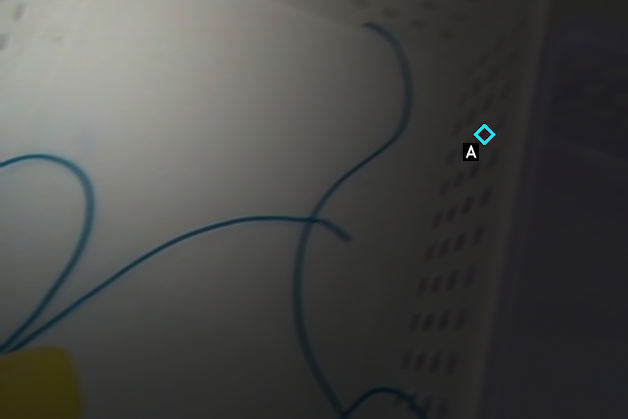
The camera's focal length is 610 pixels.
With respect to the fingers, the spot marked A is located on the right.
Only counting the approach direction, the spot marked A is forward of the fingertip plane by 15.5 centimeters.
